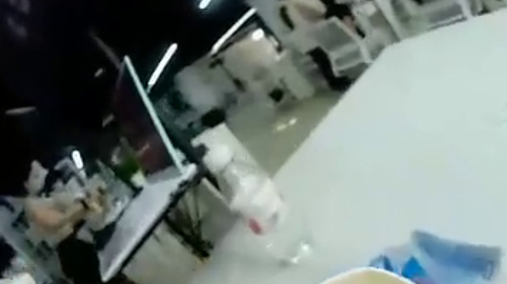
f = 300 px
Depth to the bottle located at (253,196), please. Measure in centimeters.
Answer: Approximately 34.5 cm
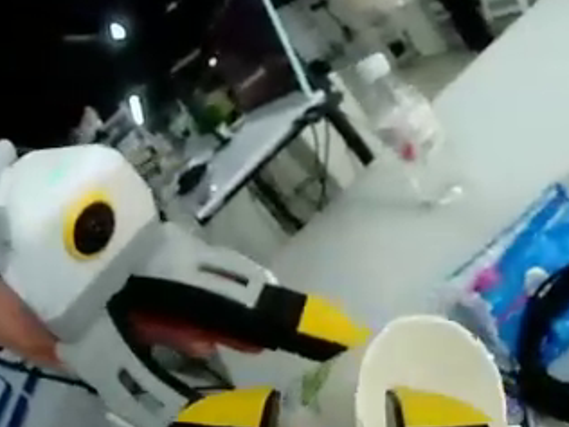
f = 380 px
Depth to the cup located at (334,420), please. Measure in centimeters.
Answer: Approximately 10.3 cm
